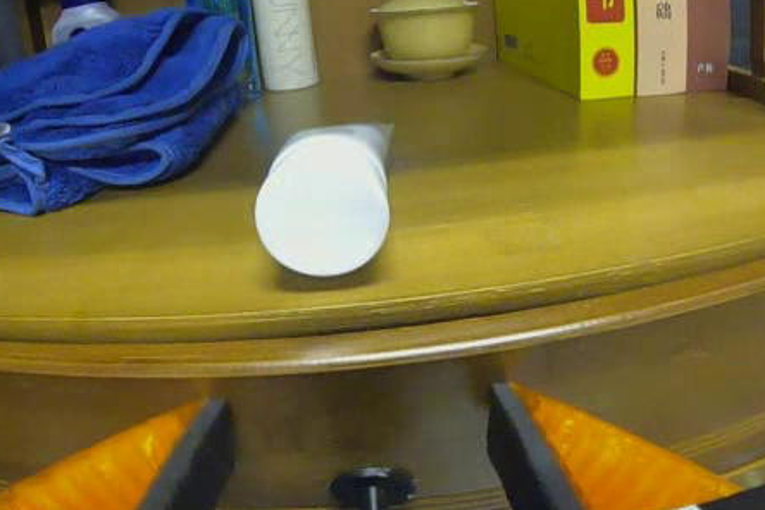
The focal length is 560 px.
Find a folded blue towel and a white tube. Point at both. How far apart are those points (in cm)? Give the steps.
Folded blue towel: at (83, 118), depth ≈ 23.4 cm
White tube: at (326, 197), depth ≈ 15.3 cm
Gap across the image ≈ 12.2 cm
Depth gap = 23.4 − 15.3 = 8.1 cm
Distance = √(gap across the image² + depth gap²) = √(12.2² + 8.1²) = 14.6 cm
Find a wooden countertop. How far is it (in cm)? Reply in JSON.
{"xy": [615, 211], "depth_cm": 18.0}
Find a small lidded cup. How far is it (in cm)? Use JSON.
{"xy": [426, 30], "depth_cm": 38.6}
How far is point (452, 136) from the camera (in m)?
0.278
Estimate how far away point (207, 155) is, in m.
0.291
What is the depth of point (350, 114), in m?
0.340
